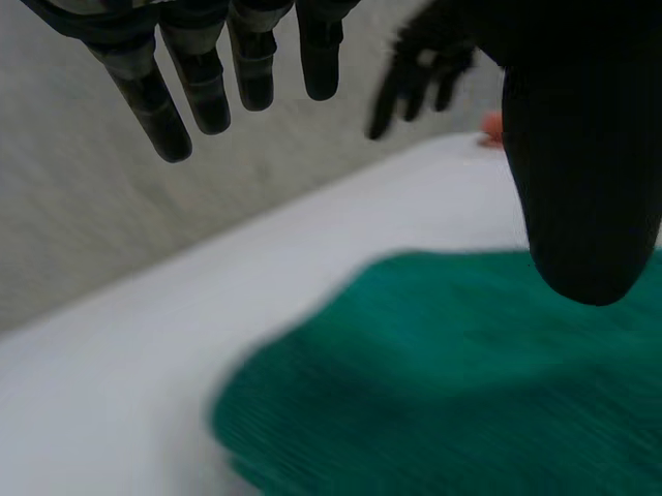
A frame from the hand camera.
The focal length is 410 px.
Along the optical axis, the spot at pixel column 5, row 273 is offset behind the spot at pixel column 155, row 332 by 13cm.
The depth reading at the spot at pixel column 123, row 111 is 57cm.
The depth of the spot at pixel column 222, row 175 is 67cm.
